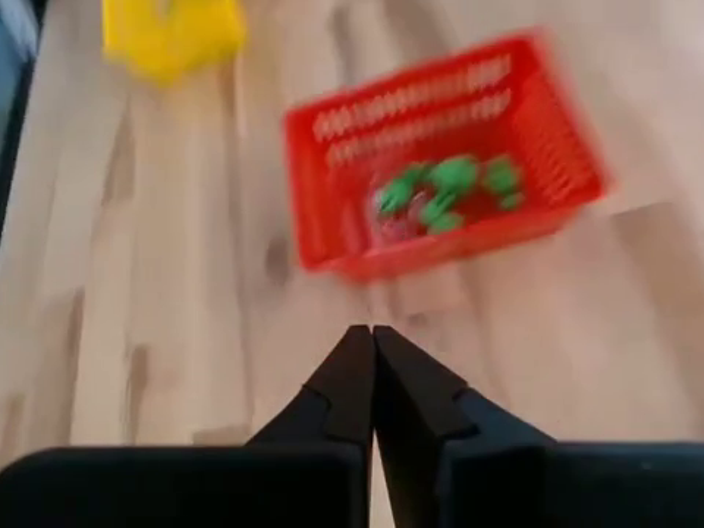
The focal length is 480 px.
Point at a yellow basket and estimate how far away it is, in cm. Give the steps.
Position in the image: (167, 35)
Edge pixels: (104, 41), (242, 41)
Size in pixels = 242 - 104 = 138 px
Real size ≈ 10.9 cm
Depth = focal length * real size / size in pixels = 480 * 10.9 / 138 = 37.9 cm
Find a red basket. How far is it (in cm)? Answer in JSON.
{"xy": [477, 104], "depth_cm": 29.2}
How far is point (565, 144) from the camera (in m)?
0.241
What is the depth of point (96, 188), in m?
0.396
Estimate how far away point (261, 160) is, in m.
0.355
